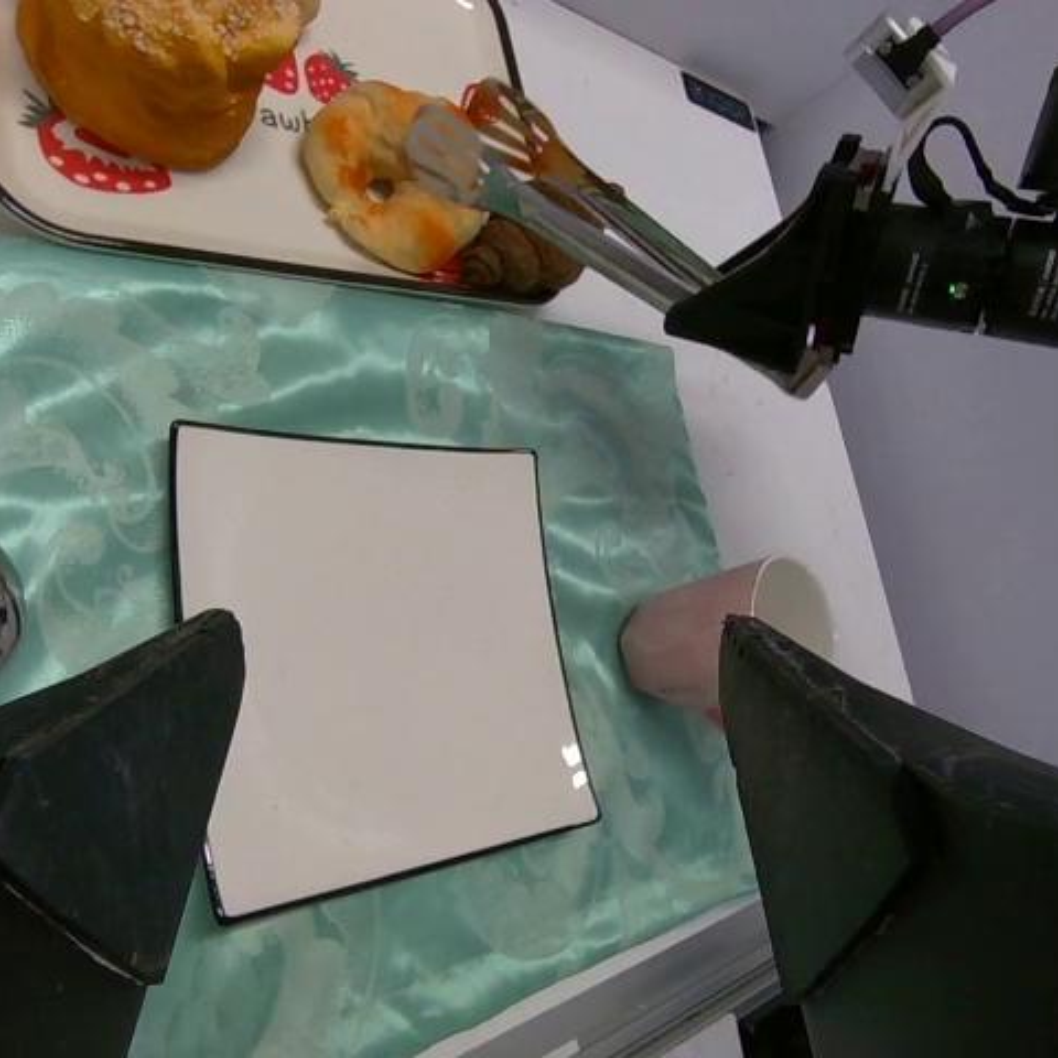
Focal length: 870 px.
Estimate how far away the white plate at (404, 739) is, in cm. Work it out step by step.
Physical span ≈ 21.2 cm
Edges: (331, 441), (409, 870)
Apparent span = √((409 − 331)² + (870 − 441)²) = 436 px
Distance from the camera = focal length × physical span / apparent span = 870 × 21.2 / 436 = 42.3 cm
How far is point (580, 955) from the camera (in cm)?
46.6
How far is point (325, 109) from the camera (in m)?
0.48
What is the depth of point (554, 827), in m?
0.46
